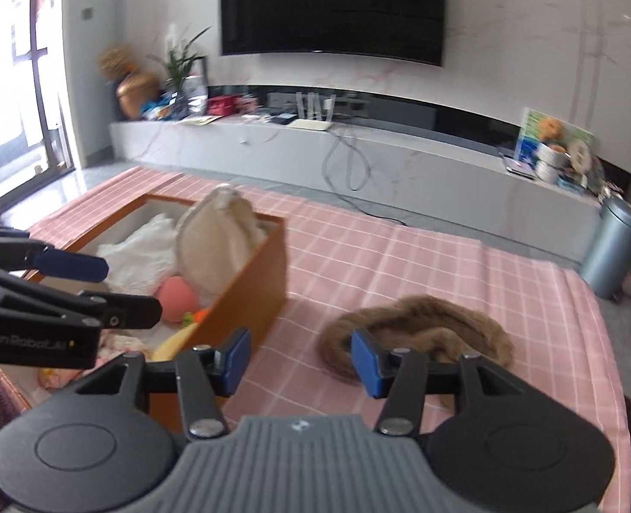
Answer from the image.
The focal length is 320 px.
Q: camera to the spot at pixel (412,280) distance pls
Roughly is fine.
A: 44 cm
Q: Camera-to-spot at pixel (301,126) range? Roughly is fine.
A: 146 cm
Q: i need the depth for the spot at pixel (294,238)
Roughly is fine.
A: 51 cm
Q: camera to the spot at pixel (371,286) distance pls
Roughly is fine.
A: 42 cm
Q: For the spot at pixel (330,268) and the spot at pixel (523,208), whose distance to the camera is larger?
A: The spot at pixel (523,208)
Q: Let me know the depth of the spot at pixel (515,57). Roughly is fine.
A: 104 cm
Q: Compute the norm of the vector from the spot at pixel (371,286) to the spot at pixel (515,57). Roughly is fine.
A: 140 cm
